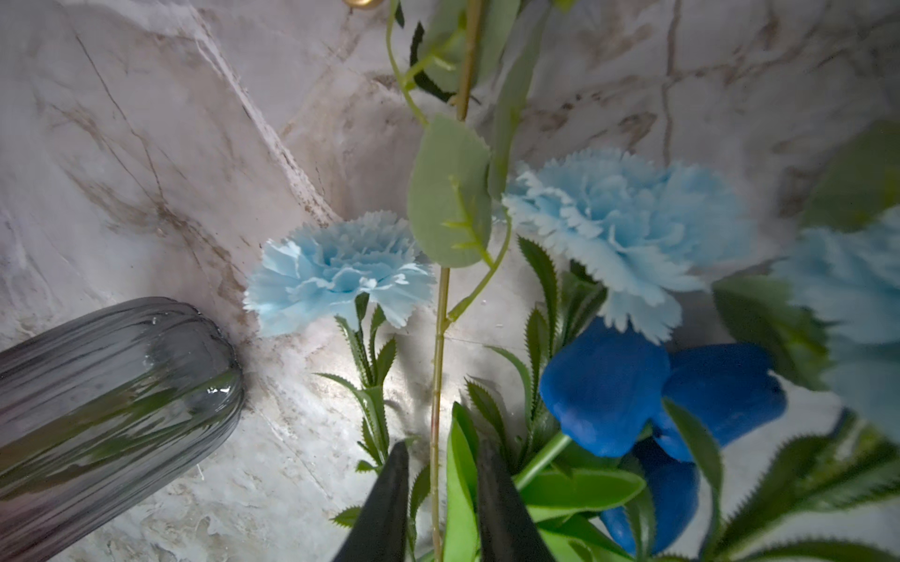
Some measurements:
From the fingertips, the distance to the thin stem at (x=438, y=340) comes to 6.4 cm.
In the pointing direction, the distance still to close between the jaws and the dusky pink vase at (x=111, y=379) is 5.0 cm.
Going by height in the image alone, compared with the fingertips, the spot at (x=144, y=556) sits lower.
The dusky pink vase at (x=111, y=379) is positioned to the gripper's left.
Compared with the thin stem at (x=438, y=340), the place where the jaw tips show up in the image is lower.
